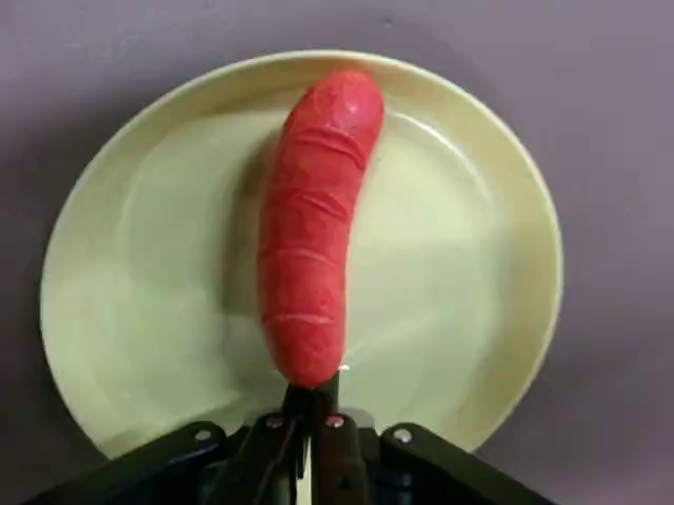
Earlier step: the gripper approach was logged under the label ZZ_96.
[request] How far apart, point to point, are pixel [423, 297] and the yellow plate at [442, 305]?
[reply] Estimated: 1.0cm.
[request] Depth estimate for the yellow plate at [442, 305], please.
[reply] 17.2cm, roughly.
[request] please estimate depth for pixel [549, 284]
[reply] Maybe 16.4cm.
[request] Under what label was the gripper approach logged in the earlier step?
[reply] Label ZZ_96
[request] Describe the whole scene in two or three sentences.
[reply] A red, sausage-like item with several creases across it is seen over a pale yellow-green plate. The plate rests on a plain purplish-grey surface. A black gripper reaches in from the bottom edge, with its tips at the lower end of the red item.
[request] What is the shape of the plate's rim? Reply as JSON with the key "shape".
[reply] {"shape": "round"}
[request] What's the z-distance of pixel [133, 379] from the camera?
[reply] Maybe 15.7cm.
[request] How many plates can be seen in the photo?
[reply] There is one plate.
